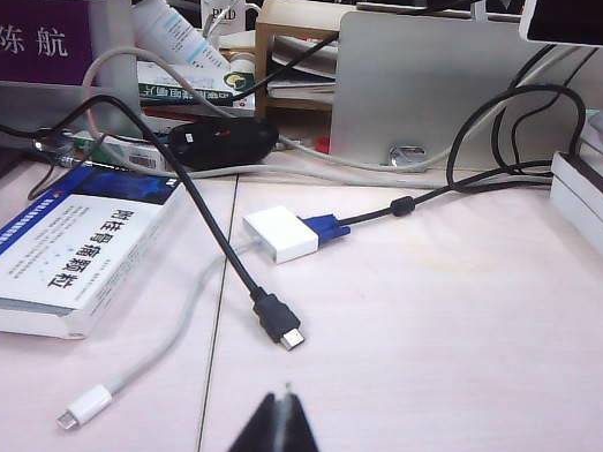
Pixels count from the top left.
How far is the white adapter at (283,234) from the end effector fingertips?

approx. 12.8 in

How far is the box at (63,256) from my fingertips?

approx. 12.3 in

left or right of the gripper, the black plug at (279,325)?

left

Would a 10 in advance of the TCP along its approach vector fall short of the black plug at (279,325)?

no

